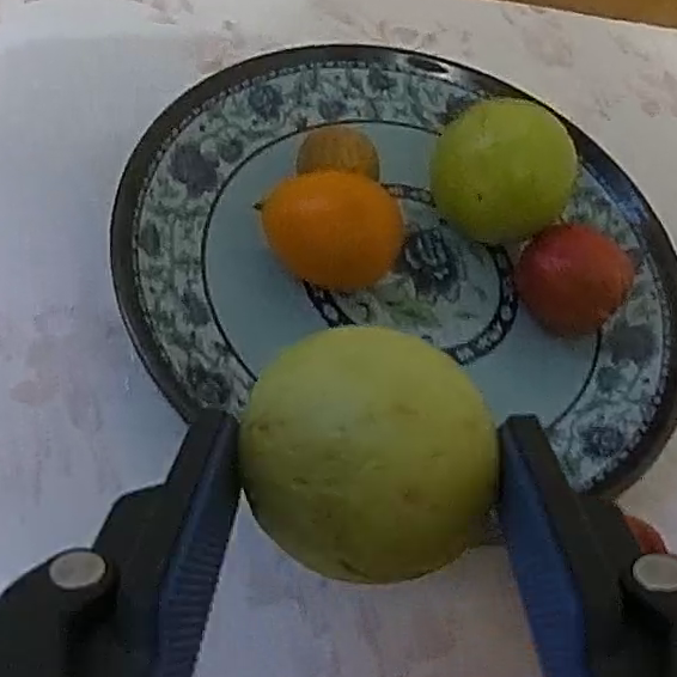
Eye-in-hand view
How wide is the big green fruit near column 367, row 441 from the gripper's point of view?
3.9 cm
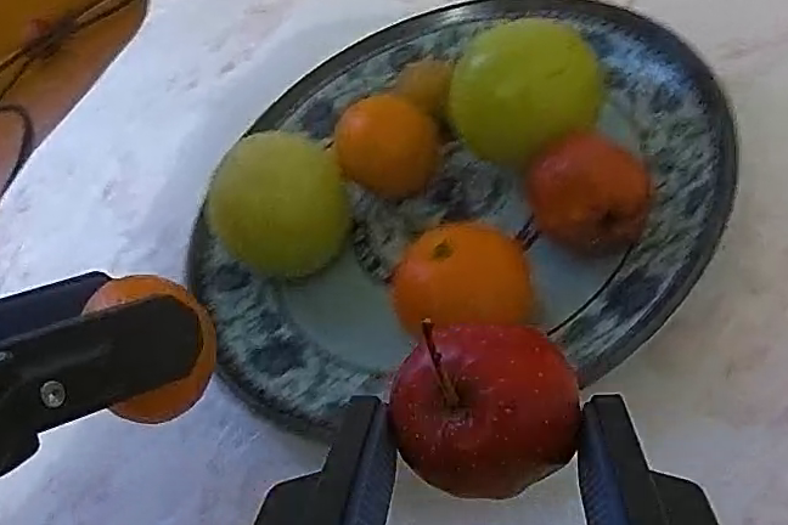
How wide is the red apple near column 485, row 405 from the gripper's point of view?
2.9 cm
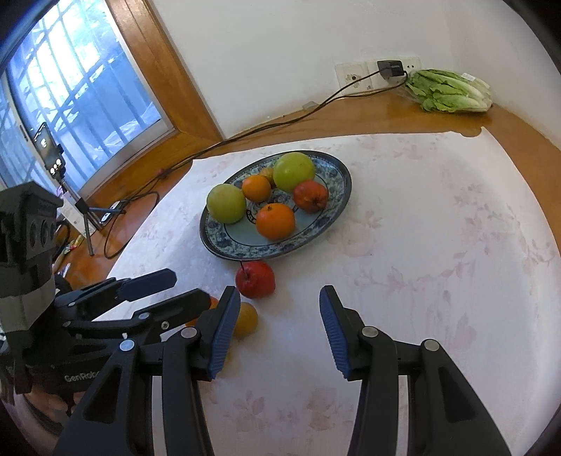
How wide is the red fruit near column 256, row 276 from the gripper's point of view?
3.0 cm
